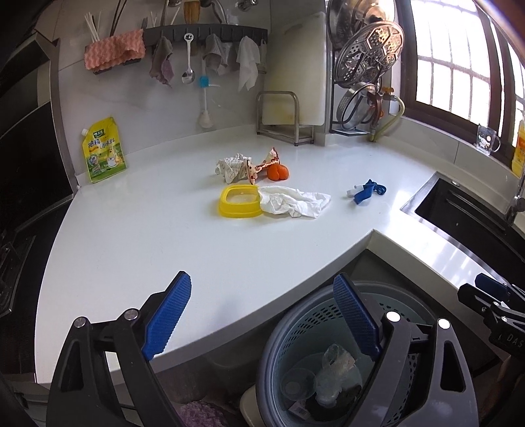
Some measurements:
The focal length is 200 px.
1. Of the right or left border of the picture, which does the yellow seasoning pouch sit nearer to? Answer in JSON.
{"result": "left"}
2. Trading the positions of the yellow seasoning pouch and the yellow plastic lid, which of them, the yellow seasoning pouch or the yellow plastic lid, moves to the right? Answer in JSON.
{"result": "the yellow seasoning pouch"}
